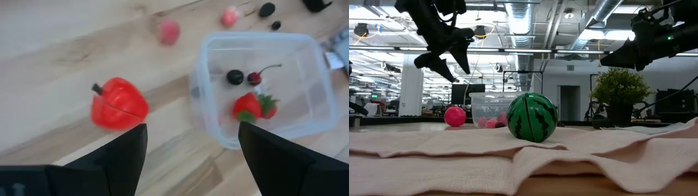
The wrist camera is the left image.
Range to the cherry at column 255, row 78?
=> Roughly 274 mm.
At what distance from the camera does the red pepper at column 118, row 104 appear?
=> I'd estimate 176 mm.
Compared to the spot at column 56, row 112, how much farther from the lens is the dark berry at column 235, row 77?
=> That's about 57 mm.
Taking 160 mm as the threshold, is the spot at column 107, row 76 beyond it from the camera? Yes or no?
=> Yes.
